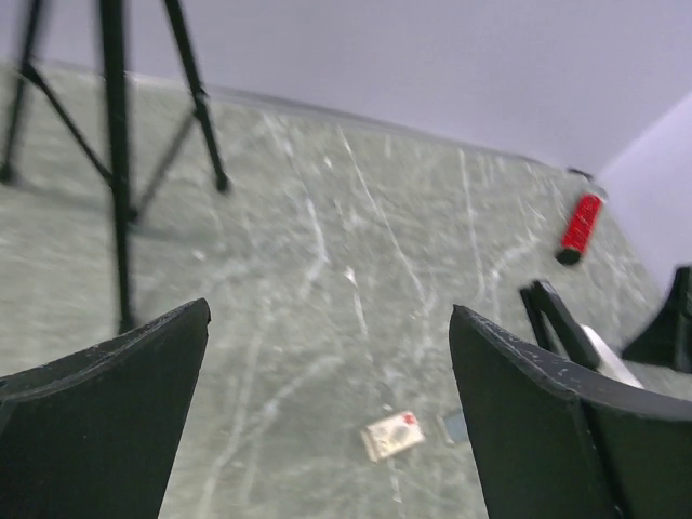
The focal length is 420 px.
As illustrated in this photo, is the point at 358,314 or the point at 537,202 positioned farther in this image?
the point at 537,202

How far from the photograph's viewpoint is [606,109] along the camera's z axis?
78.4cm

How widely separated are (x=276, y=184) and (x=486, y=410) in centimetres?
49.2

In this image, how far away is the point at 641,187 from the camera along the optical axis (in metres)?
0.833

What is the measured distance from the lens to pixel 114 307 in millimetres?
397

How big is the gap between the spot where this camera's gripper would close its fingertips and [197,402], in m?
0.282

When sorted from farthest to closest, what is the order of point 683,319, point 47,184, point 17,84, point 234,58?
1. point 234,58
2. point 47,184
3. point 683,319
4. point 17,84

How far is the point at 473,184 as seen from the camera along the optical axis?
0.728 meters

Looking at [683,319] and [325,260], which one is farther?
[325,260]

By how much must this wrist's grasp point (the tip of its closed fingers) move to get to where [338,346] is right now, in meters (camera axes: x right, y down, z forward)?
(0.000, 0.074, 0.310)

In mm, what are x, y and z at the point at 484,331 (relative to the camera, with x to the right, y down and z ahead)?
(38, 19, 114)

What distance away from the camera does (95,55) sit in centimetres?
56.2

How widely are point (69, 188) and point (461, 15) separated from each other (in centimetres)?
56.4

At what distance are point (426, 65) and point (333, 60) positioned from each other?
0.150 meters

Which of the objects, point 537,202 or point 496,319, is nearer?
point 496,319

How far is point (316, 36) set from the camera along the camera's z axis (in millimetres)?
604

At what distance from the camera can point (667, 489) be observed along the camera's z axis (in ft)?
0.176

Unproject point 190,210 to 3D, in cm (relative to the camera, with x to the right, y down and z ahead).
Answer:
(-17.9, -6.0, 49.1)

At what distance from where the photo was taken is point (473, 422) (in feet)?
0.395

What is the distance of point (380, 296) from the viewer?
51.8cm

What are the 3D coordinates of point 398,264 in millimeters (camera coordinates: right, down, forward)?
(71, 3, 559)

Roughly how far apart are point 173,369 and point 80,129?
19.78 inches

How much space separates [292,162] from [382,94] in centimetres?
22.2

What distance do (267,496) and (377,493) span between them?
0.335ft

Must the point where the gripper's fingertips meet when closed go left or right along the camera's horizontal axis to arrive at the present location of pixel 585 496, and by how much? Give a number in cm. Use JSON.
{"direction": "right", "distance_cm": 4.5}

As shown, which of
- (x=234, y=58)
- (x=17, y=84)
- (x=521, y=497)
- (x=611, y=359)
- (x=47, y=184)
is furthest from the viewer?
(x=234, y=58)

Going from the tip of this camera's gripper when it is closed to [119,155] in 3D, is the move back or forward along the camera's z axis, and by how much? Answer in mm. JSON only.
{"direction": "forward", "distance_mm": 137}
